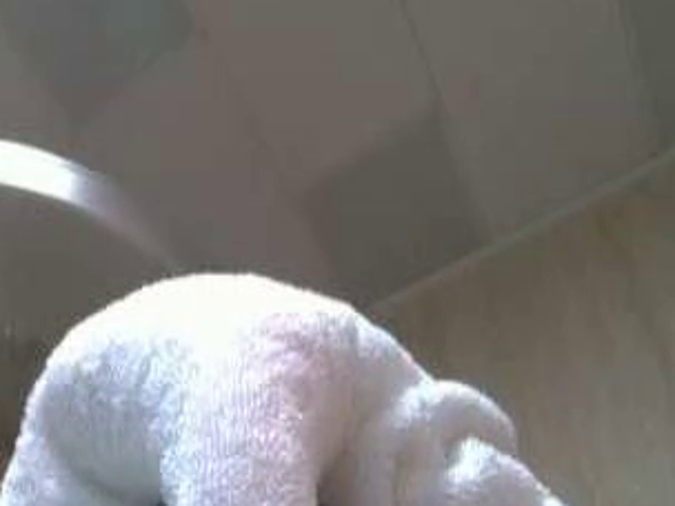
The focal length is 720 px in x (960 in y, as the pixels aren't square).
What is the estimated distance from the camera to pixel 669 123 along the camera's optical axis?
1.444 metres

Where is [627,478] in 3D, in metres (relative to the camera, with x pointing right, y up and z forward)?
(0.435, -0.261, 1.197)

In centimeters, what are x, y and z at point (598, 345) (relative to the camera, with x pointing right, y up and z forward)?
(43.7, -12.0, 133.8)

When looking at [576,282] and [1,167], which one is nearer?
[1,167]

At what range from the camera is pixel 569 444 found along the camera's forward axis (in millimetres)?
1263

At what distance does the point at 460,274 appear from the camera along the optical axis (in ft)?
5.101

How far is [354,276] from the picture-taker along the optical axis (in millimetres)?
1543

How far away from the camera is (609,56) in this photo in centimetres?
136.6

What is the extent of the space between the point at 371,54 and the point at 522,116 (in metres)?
0.297

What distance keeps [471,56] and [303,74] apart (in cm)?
29.3

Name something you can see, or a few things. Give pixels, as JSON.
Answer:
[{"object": "thick white terry towel", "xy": [254, 387]}]

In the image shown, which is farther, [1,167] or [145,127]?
[145,127]

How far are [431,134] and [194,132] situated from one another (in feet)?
1.454

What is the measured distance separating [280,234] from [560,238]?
1.767 feet

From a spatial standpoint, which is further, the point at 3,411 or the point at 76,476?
the point at 3,411

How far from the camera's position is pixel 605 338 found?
4.392ft

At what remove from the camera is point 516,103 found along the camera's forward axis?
1392mm

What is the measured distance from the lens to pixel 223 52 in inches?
50.69
